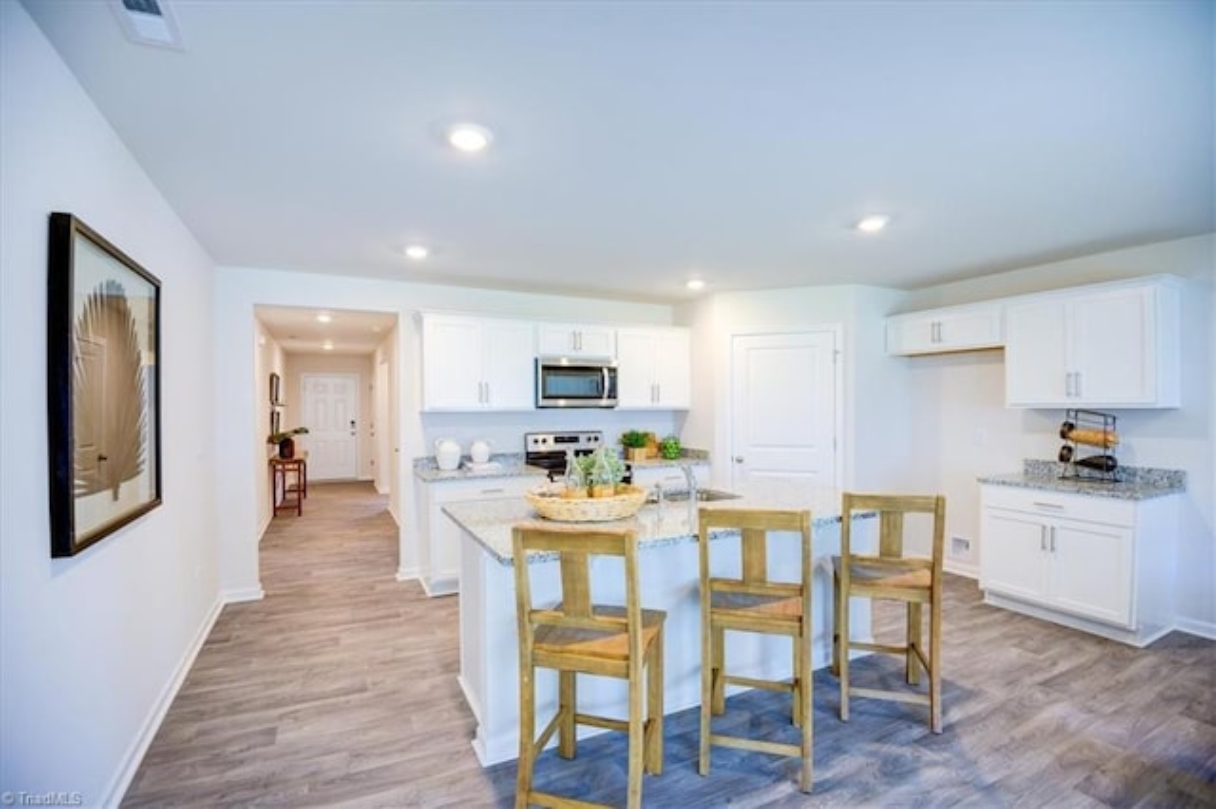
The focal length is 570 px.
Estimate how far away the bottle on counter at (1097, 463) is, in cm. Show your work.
Opposite edges: (1072, 463), (1118, 463)
Physical size ≈ 30.8 cm
Size in the image = 1118 − 1072 = 46 px
Distance from the camera = focal length × physical size / size in the image = 570 × 30.8 / 46 = 381.7 cm
